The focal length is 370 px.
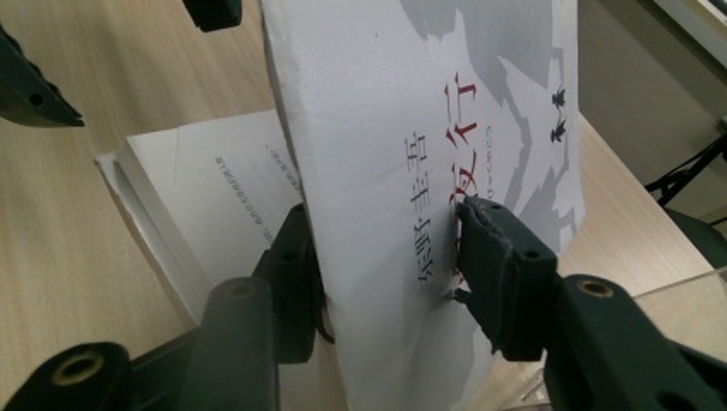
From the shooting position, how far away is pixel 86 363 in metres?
0.052

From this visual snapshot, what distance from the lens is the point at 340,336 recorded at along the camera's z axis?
76 millimetres

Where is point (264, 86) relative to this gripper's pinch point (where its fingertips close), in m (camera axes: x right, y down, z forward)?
(-0.066, -0.076, 0.104)

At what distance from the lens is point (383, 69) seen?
7.6 cm

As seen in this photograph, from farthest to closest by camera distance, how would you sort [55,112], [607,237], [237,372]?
[607,237] → [55,112] → [237,372]

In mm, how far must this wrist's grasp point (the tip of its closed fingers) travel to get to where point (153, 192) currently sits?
97

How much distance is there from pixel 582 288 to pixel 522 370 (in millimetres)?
147

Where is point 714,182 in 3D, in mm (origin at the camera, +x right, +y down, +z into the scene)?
(997, -64, 1051)

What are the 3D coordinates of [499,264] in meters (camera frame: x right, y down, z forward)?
(0.028, 0.012, 0.077)

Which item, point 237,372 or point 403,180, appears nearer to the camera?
point 237,372

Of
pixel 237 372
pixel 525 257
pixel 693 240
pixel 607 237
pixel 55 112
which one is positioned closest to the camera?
pixel 237 372

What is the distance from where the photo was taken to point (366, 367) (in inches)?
3.24

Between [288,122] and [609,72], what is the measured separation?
1.487 meters

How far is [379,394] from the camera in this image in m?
0.087

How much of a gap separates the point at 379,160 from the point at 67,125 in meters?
0.089

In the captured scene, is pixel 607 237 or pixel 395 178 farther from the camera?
pixel 607 237

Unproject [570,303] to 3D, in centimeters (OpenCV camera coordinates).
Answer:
(3.6, 1.7, 6.4)

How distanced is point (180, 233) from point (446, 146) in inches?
4.29

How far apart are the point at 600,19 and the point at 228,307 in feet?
5.103

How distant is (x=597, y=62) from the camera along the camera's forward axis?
124.4 cm

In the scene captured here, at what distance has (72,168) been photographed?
5.71 inches

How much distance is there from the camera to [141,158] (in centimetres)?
14.5

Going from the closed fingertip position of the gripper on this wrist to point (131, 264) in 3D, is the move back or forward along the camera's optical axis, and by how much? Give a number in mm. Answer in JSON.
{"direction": "forward", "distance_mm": 24}

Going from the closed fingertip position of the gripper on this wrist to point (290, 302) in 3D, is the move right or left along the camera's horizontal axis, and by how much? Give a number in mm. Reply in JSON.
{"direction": "left", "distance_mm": 23}

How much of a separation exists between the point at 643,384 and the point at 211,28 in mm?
176

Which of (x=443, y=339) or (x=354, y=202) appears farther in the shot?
(x=443, y=339)

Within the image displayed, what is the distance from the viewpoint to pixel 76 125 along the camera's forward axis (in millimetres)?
103
